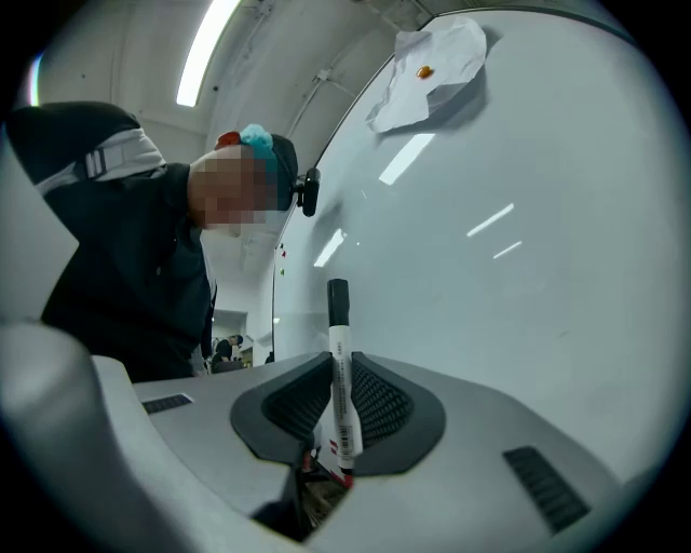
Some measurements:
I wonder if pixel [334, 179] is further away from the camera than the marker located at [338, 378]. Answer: yes
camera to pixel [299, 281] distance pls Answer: 48.6cm
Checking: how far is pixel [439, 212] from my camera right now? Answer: 15.7cm
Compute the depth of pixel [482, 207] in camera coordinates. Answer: 11.9cm
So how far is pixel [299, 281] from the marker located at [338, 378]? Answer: 40.8cm
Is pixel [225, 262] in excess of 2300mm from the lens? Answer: yes
